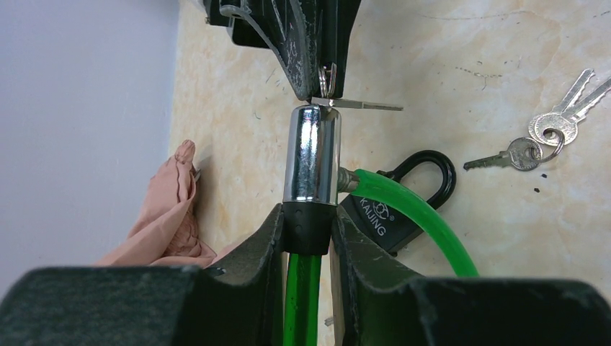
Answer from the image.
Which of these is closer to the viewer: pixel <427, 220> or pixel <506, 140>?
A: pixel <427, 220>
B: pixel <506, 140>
A
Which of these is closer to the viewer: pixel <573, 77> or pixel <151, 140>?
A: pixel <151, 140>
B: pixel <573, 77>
B
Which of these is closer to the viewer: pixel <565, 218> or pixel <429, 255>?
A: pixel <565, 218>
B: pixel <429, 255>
A
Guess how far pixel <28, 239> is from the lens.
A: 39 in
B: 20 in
B
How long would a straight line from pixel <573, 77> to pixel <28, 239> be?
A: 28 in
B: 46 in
A
